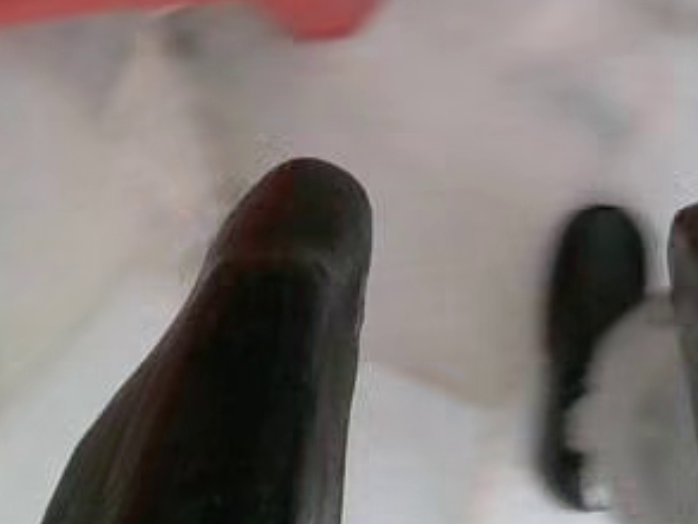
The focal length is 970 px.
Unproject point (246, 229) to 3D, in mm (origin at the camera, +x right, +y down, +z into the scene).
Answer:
(-9, -3, 87)

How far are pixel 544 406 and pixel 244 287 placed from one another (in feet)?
1.938

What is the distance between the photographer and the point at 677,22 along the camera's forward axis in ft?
2.016

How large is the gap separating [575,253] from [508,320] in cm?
6.4

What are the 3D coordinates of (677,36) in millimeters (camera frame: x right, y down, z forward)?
(217, -149, 615)

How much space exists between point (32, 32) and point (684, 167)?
0.455 metres

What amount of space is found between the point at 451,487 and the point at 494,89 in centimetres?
26.4

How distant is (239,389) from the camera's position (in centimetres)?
6.5

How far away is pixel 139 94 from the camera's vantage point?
26.27 inches

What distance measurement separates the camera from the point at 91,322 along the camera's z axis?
0.680m

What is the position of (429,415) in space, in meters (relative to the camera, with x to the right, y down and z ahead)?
(0.054, 0.100, 0.652)

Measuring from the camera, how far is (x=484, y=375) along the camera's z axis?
0.646m

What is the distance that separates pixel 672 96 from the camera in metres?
0.619

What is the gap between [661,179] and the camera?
2.050ft

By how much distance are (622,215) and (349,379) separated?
55.3cm

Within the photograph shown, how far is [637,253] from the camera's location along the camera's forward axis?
2.005ft

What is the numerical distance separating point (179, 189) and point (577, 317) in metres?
0.276

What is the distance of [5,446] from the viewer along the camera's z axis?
69.5cm
